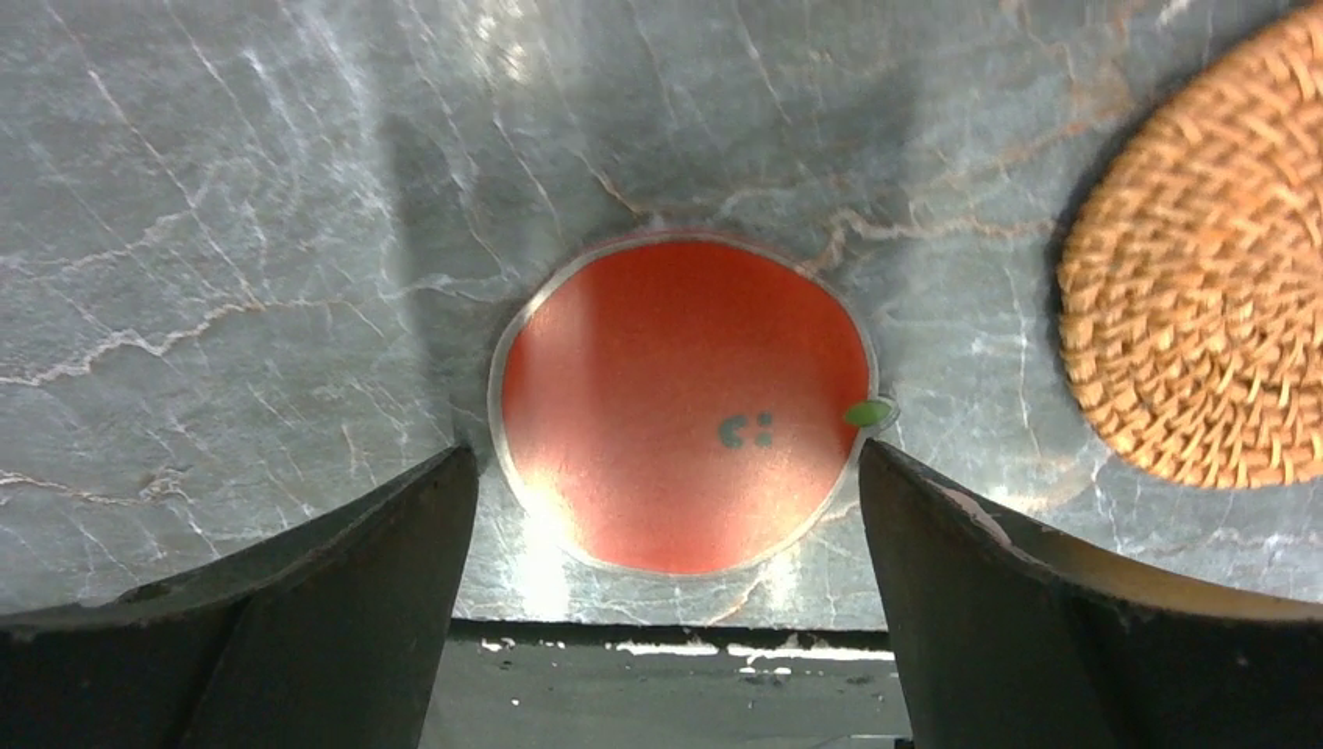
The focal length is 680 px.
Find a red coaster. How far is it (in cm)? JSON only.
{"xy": [682, 367], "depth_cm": 13.7}
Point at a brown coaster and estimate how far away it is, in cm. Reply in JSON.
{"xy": [1192, 264], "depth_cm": 12.2}
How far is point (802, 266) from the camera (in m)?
0.127
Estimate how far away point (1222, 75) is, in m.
0.107
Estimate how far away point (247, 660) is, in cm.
6.8
